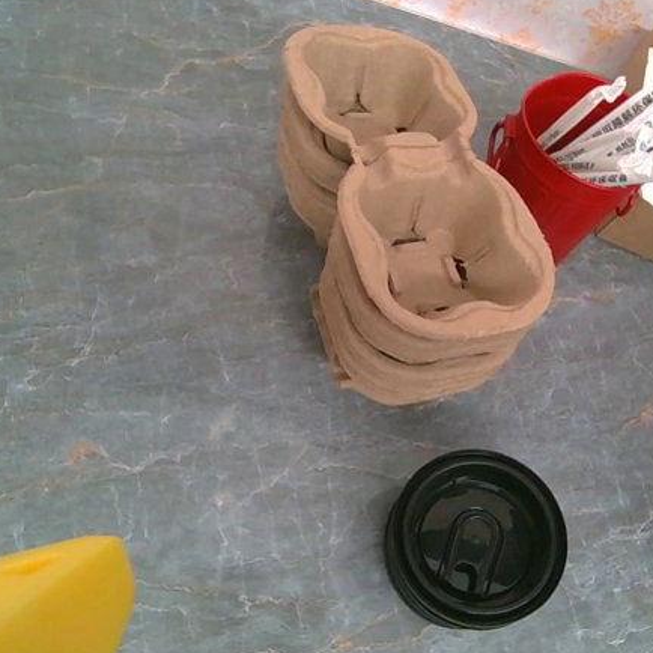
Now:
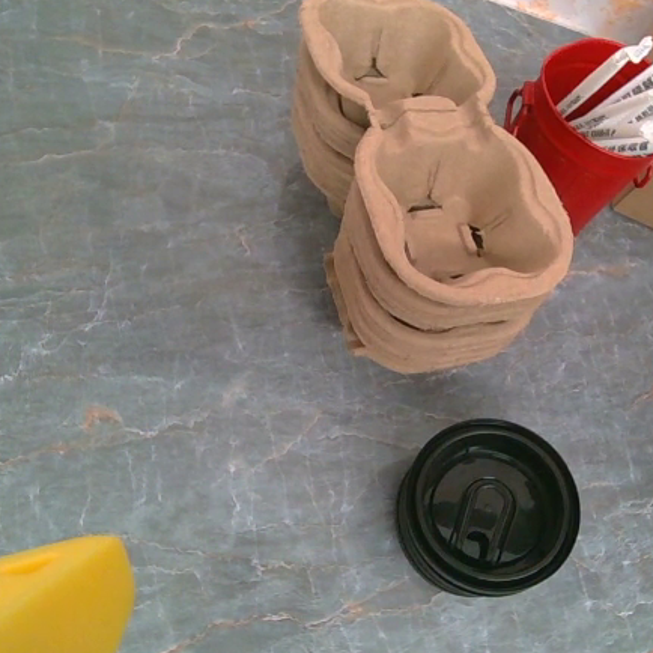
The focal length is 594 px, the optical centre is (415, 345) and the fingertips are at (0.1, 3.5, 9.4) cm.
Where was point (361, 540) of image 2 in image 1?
[350, 573]
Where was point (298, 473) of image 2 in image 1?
[286, 505]
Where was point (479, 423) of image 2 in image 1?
[465, 454]
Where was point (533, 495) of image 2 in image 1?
[520, 525]
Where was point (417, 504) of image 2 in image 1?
[404, 538]
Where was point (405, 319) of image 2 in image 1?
[390, 353]
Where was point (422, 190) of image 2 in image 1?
[405, 223]
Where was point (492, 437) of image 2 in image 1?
[478, 467]
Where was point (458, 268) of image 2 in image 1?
[442, 300]
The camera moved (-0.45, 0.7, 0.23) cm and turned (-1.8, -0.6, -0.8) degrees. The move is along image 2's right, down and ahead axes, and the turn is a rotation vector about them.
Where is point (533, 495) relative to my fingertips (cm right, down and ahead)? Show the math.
Match in image 1: (520, 525)
Lens distortion: small, but there's too little parallax to triangulate reliably
Depth by eye: about 32.0 cm
Right of the camera = (x - centre x) * depth / focal length = (533 - 415) * 32.0 / 594 = 6.4 cm
Down from the camera = (y - centre y) * depth / focal length = (495 - 345) * 32.0 / 594 = 8.1 cm
From the fingertips = (right, down, depth) - fingertips = (6.4, 8.1, 32.0) - (0.1, 3.5, 9.4) = (6.3, 4.6, 22.6) cm
Between the fingers? no
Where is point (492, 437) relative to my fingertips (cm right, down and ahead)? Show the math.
Match in image 1: (478, 467)
Lens distortion: small
Corrected for the turn = (478, 467) rotated by (1.8, 0.6, 0.8) degrees = (482, 449)
Shift in y = 449 - 437 = 12 px
Pixels from centre = 449 - 345 = 104 px
Depth = (focal length * move down - pixels from centre * move ahead) / shift = (594 * 0.7 - 104 * 0.23) / 12 = (415.8 - 23.92) / 12 = 391.88 / 12 = 32.7 cm
Right of the camera = (x - centre x) * depth / focal length = (492 - 415) * 32.7 / 594 = 4.2 cm
Down from the camera = (y - centre y) * depth / focal length = (437 - 345) * 32.7 / 594 = 5.1 cm
From the fingertips = (right, down, depth) - fingertips = (4.2, 5.1, 32.7) - (0.1, 3.5, 9.4) = (4.1, 1.6, 23.3) cm
Between the fingers? no
